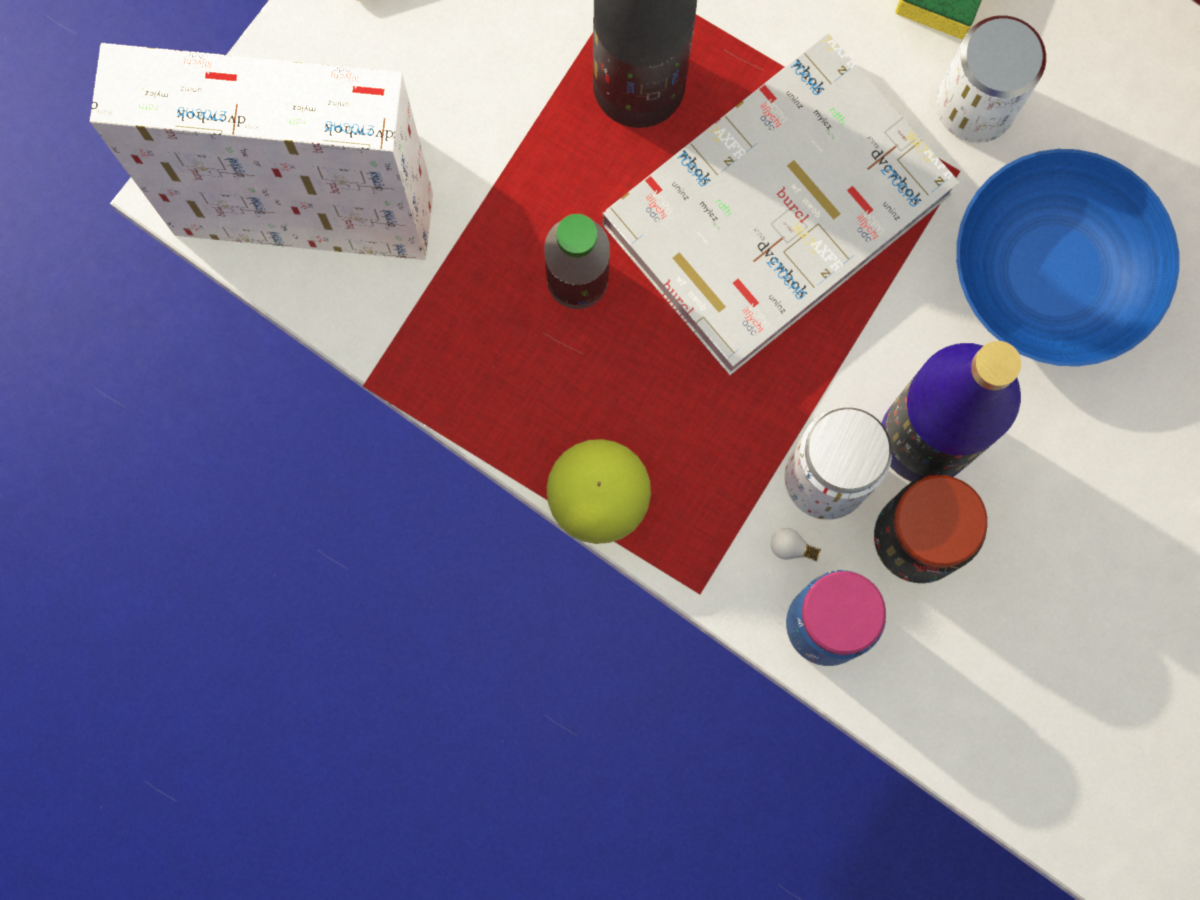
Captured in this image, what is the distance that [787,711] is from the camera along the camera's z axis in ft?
8.11

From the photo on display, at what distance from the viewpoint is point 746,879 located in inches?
96.09

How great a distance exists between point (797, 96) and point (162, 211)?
1.670ft

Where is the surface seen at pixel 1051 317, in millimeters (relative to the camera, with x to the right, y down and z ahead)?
(363, -106, 1718)

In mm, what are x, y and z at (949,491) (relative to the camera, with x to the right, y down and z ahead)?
(259, 31, 1588)

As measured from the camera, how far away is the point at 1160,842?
1.66 metres

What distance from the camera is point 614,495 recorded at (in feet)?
5.33

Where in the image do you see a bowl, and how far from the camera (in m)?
(1067, 257), 1.726 m

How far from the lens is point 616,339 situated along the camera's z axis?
1.72 metres

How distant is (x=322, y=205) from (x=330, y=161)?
0.397ft

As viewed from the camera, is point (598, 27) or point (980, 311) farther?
point (980, 311)

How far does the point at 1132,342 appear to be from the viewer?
1.67m

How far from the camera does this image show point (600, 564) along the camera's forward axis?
98.28 inches

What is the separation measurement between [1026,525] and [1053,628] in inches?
3.29

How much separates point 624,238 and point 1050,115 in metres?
0.37

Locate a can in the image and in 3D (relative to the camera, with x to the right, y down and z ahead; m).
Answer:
[990, 78], at (0.297, -0.282, 1.626)

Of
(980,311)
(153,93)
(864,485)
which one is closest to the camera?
(153,93)

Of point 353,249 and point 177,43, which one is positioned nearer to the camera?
point 353,249

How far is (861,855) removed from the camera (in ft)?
8.03
